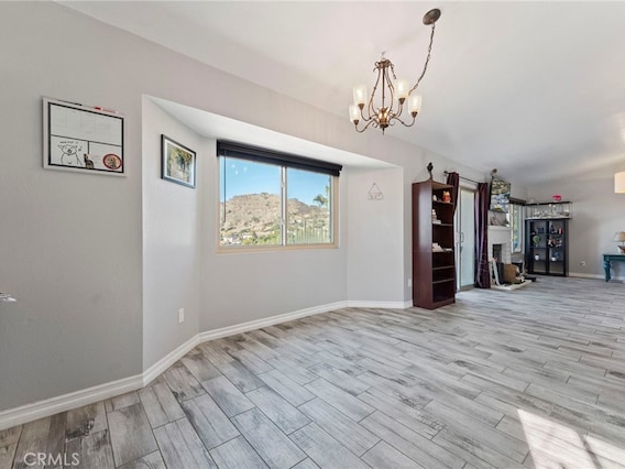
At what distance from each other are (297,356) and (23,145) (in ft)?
8.34

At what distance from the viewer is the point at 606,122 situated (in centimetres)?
442

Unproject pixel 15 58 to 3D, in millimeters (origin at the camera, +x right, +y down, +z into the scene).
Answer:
(-1795, -1062, 1667)

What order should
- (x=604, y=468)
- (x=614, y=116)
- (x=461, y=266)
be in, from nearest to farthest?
(x=604, y=468) < (x=614, y=116) < (x=461, y=266)

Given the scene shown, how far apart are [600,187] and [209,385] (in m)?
10.2

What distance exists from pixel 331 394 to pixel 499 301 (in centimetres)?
424

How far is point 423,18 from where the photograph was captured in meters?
2.21

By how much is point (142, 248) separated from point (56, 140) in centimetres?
86

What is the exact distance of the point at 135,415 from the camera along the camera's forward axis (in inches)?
69.1

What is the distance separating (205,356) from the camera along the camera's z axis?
2625 millimetres

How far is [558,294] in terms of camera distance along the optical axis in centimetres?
537

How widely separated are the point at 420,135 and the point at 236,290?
11.6 feet

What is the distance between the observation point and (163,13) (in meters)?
1.94

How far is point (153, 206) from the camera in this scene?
2244 millimetres

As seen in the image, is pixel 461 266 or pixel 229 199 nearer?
pixel 229 199

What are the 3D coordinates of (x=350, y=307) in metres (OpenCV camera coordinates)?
(0.60, 1.16, 4.33)

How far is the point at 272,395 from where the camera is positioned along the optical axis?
6.50 feet

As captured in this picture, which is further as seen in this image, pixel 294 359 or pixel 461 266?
pixel 461 266

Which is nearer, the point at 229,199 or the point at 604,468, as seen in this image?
the point at 604,468

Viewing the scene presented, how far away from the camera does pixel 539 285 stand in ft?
20.7

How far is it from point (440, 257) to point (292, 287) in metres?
2.74

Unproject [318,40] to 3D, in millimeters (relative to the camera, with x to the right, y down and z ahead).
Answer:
(51, -1629, 2301)

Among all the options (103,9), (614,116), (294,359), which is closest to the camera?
(103,9)
